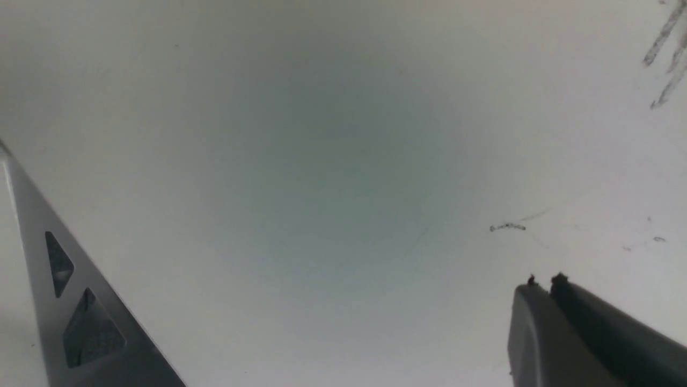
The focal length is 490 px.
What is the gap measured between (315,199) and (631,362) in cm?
21.3

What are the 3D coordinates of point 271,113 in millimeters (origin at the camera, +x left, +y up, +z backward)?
(51, 56, -303)

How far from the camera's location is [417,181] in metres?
0.262

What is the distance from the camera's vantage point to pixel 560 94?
24.6 cm

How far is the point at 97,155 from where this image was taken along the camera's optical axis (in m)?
0.347

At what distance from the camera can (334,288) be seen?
26.6 centimetres

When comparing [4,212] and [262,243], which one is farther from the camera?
[4,212]

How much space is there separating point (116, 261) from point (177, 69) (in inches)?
5.34

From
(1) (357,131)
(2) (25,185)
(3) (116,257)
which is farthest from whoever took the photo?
(2) (25,185)

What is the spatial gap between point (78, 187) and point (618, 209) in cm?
34.0

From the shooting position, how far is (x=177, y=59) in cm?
33.9

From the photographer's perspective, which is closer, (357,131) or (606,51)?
(606,51)

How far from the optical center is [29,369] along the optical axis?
417 millimetres

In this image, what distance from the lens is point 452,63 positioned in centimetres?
26.9

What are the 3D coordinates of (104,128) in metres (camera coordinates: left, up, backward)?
(0.178, 0.053, -0.350)

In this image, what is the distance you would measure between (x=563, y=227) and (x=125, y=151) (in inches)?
11.13

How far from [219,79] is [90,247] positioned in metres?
0.143

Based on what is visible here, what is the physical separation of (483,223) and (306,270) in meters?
0.101

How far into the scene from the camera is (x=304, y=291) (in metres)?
0.272

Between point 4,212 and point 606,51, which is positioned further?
point 4,212

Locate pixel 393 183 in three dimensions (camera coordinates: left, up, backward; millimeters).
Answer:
(-22, 11, -267)

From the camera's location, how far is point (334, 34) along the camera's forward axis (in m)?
0.299

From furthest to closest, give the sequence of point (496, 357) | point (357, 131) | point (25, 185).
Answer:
point (25, 185) > point (357, 131) > point (496, 357)
